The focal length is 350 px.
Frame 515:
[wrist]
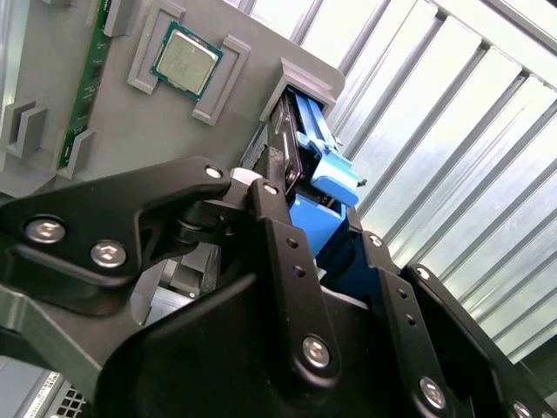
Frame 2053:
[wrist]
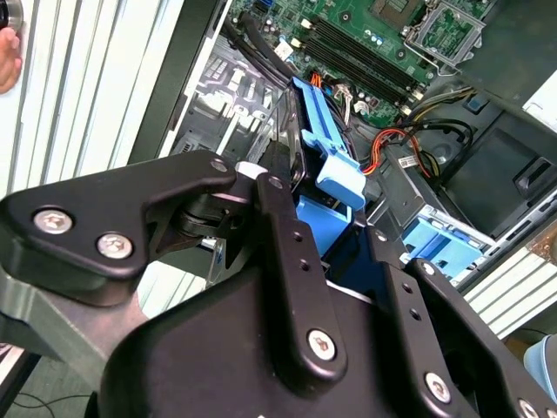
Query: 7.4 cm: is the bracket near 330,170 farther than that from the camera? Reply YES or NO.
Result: YES
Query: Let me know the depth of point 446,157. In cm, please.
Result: About 45.7 cm
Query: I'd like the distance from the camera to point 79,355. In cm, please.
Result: About 6.2 cm
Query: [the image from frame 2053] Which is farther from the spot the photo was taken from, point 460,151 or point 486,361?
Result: Point 460,151
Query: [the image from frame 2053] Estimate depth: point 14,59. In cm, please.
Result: About 39.1 cm
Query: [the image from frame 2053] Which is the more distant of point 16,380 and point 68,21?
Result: Point 16,380
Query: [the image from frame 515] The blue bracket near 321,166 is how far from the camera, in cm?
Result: About 11.5 cm
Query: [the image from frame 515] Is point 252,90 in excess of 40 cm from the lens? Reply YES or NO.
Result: NO
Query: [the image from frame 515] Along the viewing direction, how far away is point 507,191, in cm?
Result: About 30.2 cm
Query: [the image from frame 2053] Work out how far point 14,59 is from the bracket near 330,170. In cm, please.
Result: About 44.1 cm
